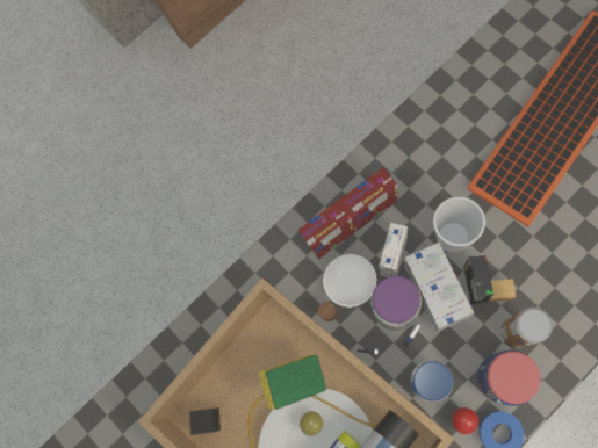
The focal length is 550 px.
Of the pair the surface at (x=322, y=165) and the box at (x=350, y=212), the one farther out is the surface at (x=322, y=165).
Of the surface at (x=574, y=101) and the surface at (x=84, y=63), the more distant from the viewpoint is the surface at (x=84, y=63).
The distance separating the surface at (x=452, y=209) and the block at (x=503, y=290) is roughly 16.2 cm.
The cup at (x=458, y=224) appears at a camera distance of 96.9 cm.
